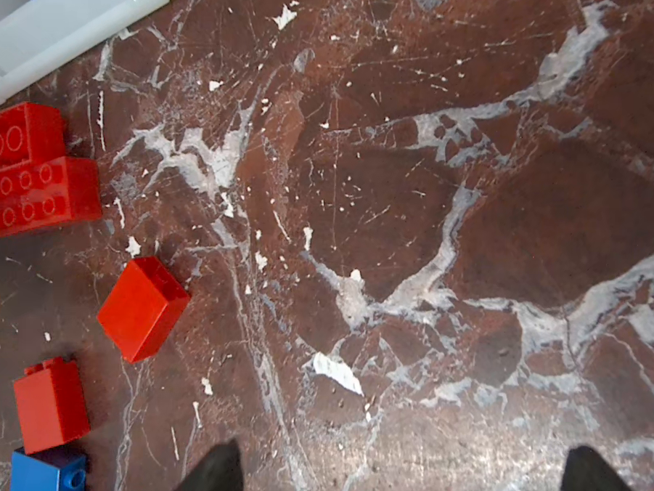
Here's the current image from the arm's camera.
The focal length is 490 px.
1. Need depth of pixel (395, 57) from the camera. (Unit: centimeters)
21 cm.
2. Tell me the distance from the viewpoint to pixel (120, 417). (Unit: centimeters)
30 cm.
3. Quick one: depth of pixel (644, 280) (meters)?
0.17 m.
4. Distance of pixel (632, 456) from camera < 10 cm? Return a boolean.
False
